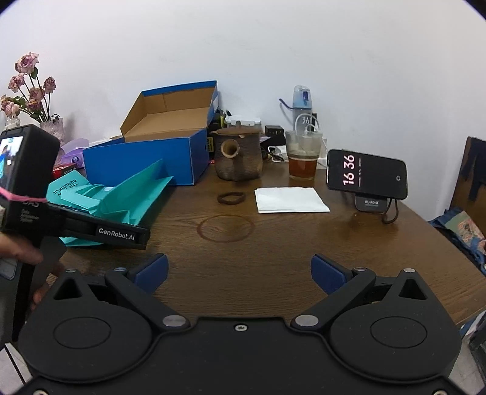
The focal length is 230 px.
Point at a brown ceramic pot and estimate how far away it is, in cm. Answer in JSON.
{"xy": [238, 163], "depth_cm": 46.0}
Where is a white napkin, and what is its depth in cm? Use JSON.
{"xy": [294, 199], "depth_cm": 37.8}
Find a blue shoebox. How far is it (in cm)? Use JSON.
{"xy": [166, 122], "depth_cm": 69.2}
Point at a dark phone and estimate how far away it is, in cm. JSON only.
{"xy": [360, 173], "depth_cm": 33.0}
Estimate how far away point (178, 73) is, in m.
0.715
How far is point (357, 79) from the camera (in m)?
0.670
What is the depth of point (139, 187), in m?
0.337
